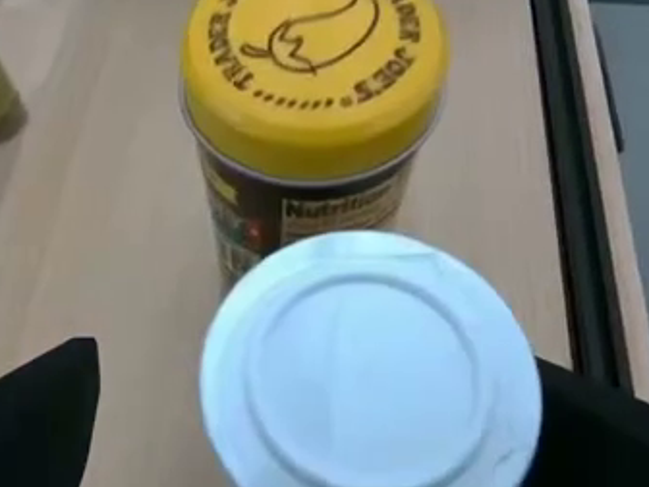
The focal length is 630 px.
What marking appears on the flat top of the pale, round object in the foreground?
A raised circular ring is visible on its top.
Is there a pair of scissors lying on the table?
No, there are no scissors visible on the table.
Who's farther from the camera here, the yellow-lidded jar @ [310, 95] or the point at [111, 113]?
The point at [111, 113] sits farther back.
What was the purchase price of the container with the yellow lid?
The purchase price cannot be determined from the photo.
